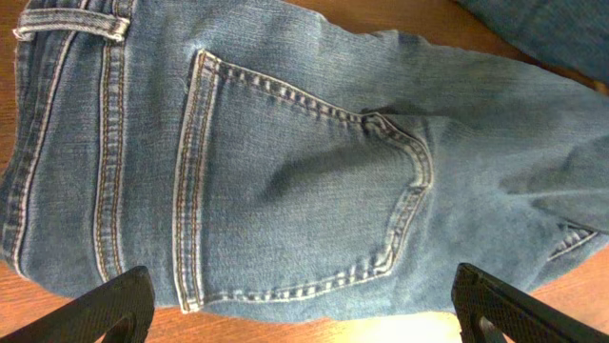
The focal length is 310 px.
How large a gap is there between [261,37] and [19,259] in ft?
0.535

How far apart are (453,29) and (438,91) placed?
130 mm

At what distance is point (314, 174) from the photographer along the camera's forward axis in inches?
6.80

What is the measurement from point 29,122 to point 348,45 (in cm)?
17.9

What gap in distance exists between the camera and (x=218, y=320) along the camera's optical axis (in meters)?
0.208

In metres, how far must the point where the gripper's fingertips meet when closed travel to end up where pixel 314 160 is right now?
0.092

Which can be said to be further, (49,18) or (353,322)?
(353,322)

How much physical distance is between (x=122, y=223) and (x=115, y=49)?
0.281 feet

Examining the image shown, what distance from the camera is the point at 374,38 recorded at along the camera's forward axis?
20.6cm

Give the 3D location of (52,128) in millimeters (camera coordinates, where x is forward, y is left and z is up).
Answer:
(147, 122, 21)

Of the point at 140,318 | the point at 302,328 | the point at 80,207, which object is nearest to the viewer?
the point at 140,318

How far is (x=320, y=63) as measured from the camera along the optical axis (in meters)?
0.187

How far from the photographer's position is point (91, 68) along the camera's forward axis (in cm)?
15.0

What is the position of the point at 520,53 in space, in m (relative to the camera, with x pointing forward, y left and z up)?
(0.343, -0.241, 0.133)

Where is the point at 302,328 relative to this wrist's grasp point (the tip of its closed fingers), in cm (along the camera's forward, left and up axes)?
(13.1, 0.2, -8.1)

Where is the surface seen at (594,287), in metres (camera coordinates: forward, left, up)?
(0.336, -0.316, -0.126)

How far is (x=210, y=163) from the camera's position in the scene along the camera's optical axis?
0.155 m

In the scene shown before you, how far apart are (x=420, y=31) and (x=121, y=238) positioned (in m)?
0.303

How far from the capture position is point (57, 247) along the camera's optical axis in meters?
0.147

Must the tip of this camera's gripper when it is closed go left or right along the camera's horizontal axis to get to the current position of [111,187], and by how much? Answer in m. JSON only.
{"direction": "left", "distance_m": 0.093}

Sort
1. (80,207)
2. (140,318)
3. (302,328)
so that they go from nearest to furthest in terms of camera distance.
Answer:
(140,318) → (80,207) → (302,328)

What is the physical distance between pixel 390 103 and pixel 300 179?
9.4cm

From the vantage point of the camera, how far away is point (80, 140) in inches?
5.82

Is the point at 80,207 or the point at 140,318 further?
the point at 80,207

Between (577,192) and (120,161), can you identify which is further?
(577,192)

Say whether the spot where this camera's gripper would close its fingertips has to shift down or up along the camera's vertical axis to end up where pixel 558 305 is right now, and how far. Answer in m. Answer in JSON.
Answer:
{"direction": "down", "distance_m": 0.103}

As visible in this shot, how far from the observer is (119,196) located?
0.148m
